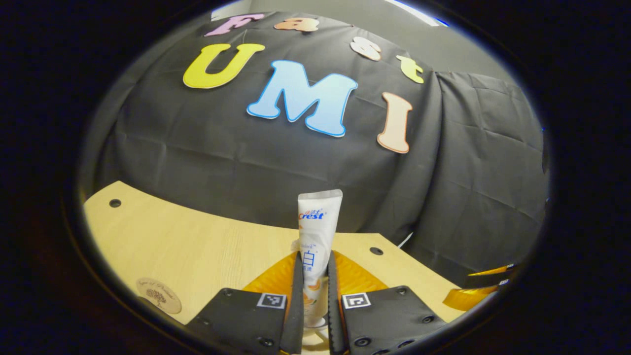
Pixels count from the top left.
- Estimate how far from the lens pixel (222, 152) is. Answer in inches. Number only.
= 21.8
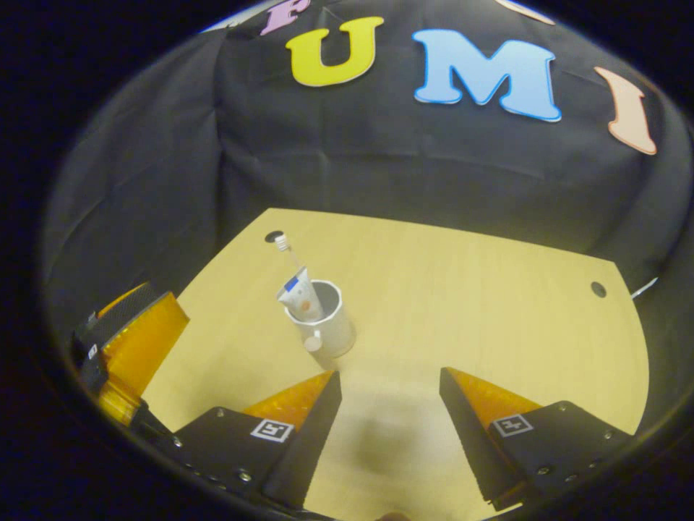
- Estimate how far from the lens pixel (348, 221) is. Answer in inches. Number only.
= 26.5
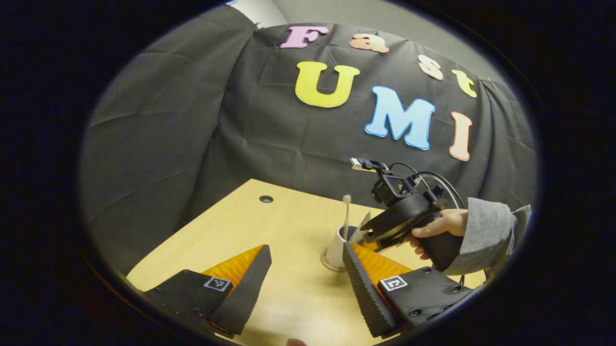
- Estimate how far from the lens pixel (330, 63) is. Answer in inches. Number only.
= 29.4
